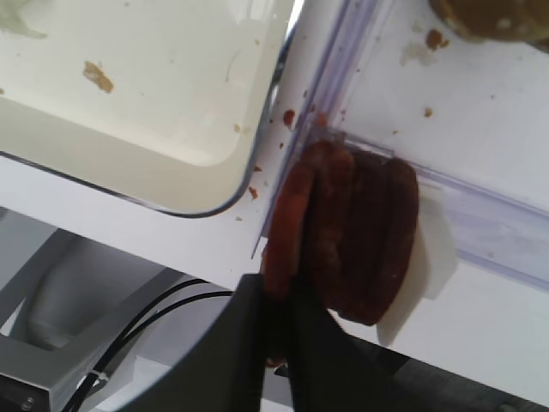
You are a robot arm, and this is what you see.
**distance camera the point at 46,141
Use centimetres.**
17.6 centimetres

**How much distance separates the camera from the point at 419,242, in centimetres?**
12.9 centimetres

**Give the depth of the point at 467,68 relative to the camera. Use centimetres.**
14.3 centimetres

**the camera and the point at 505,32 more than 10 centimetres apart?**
no

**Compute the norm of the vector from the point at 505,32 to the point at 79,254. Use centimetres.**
45.2 centimetres

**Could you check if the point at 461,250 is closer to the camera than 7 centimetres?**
no

